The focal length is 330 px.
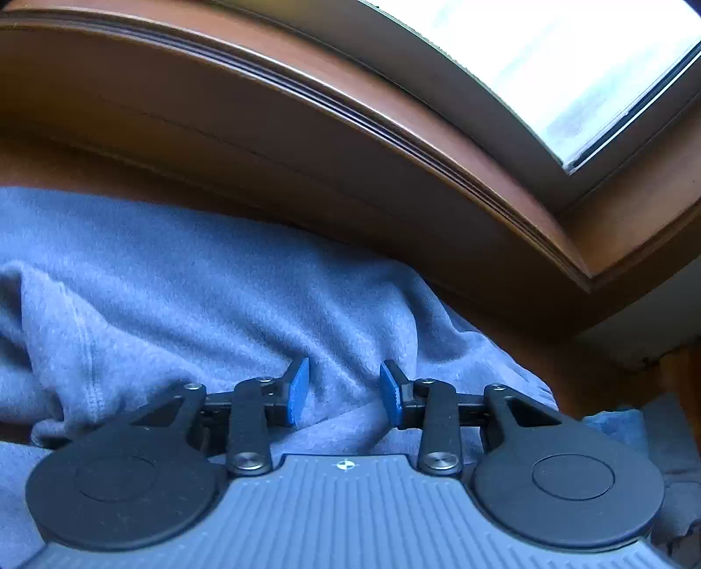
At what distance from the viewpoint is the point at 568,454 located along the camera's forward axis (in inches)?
2.24

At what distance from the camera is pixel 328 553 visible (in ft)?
0.13

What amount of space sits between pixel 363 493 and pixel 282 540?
18 millimetres

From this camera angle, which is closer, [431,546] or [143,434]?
[431,546]

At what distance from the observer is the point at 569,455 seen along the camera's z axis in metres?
0.06

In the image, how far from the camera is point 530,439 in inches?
2.51

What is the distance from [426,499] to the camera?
0.05 meters

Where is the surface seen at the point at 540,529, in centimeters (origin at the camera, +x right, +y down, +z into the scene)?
(3.2, 4.0, 3.9)

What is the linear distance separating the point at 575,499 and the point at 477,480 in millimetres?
22

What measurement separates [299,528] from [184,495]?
0.02 meters

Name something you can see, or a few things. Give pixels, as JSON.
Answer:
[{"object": "bright window", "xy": [570, 66]}, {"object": "raised wooden ledge", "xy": [307, 145]}]

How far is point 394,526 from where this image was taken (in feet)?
0.15

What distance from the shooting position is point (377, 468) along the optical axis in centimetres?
6.0

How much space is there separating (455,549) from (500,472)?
0.02 m

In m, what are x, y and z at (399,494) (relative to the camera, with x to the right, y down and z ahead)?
(0.008, 0.036, 0.053)

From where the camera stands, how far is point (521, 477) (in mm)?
54
